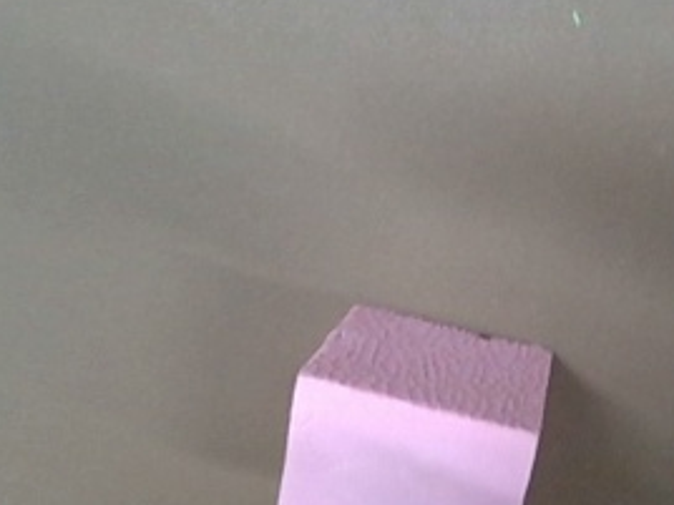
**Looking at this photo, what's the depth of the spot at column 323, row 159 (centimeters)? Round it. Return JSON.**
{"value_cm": 29}

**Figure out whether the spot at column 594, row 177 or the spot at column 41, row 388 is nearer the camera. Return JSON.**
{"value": "spot at column 594, row 177"}

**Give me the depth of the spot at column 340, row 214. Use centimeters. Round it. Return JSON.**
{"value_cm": 29}

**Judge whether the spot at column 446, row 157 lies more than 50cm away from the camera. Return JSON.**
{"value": false}

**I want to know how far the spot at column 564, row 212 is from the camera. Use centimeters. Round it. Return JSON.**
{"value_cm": 27}

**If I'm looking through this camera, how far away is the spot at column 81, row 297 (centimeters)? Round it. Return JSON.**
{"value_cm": 32}

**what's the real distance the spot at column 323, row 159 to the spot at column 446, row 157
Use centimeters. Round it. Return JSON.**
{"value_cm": 4}

